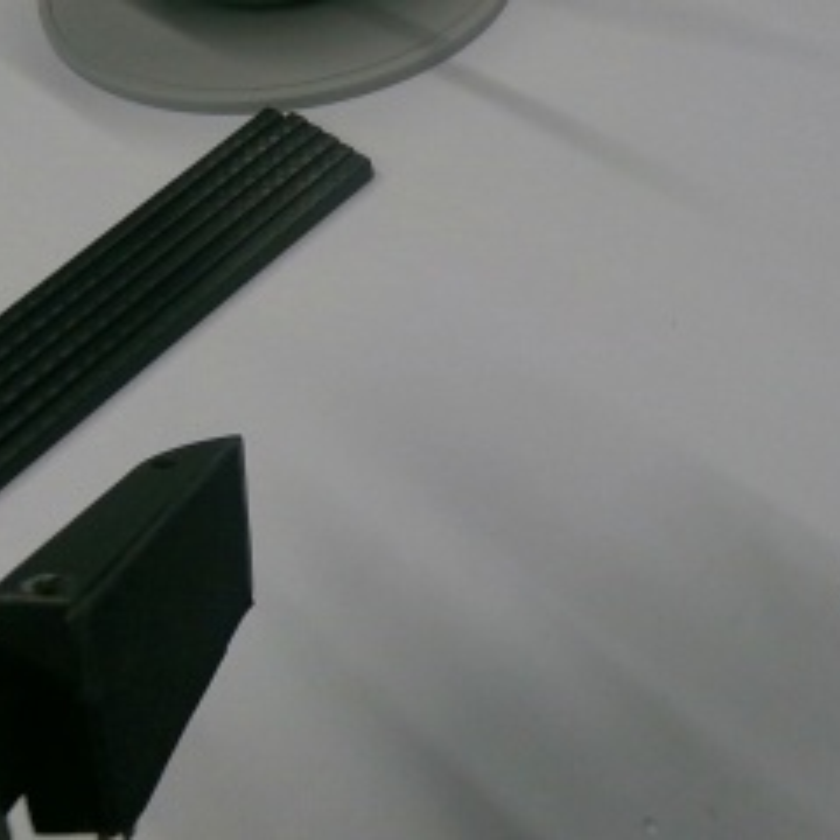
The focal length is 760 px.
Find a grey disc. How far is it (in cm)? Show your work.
Position in the image: (180, 54)
Edges: (61, 56), (446, 56)
Span in the image = 446 - 61 = 385 px
Actual span ≈ 11.8 cm
Depth = focal length · actual span / span in the image = 760 · 11.8 / 385 = 23.3 cm
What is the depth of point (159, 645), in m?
0.07
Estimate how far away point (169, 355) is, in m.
0.17
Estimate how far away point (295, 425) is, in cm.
16.1
